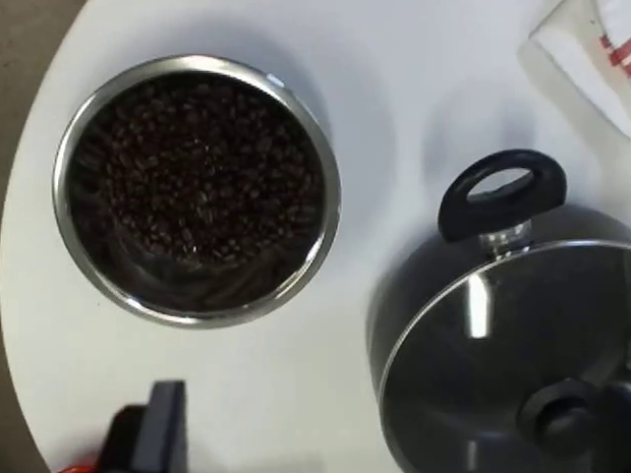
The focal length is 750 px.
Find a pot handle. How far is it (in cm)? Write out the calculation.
Pixel: (497, 210)
Endpoints: (440, 210), (564, 173)
Size in the image = √((564 − 440)² + (210 − 173)²) = 129 px
Real size ≈ 8.1 cm
Depth = focal length × real size / size in the image = 750 × 8.1 / 129 = 47.1 cm
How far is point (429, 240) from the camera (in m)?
0.615
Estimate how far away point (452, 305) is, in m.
0.546
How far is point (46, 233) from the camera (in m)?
0.629
